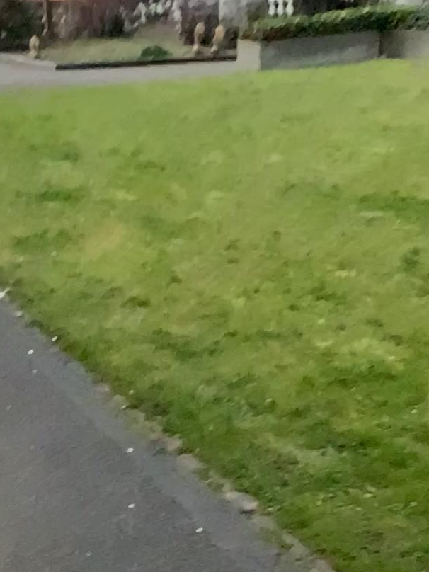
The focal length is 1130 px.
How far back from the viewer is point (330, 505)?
10.7 ft

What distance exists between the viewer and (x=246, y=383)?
13.6ft

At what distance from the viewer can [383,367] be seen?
13.7 feet

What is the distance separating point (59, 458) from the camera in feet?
12.0

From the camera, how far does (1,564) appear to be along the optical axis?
2974 mm

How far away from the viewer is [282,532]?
3.12m
